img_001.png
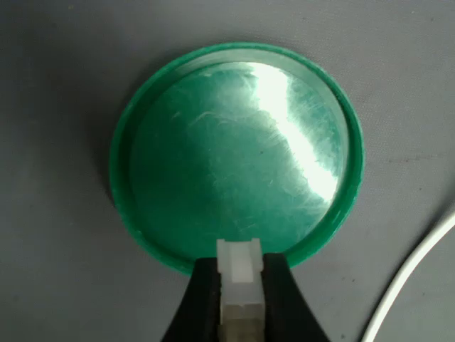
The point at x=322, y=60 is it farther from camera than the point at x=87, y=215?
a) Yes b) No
a)
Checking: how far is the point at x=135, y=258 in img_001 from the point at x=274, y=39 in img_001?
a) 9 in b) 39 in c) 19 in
a)
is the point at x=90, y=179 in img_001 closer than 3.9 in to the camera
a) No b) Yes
a)
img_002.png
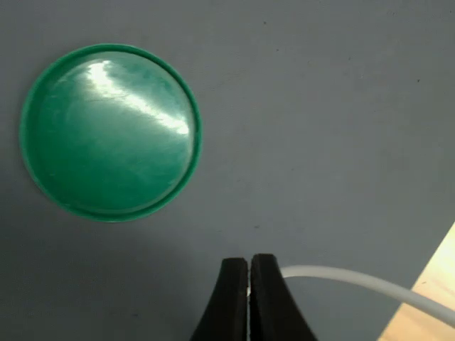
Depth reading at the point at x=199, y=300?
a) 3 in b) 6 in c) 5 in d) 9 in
b)
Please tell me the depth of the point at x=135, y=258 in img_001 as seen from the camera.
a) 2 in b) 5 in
b)
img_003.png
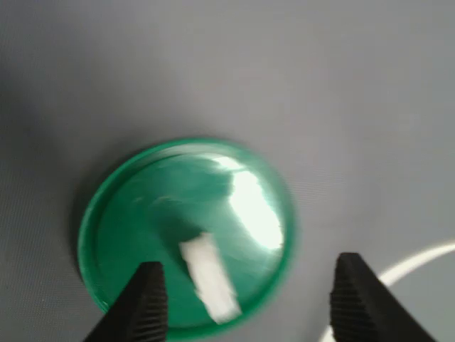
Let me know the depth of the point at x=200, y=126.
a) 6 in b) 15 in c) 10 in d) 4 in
a)
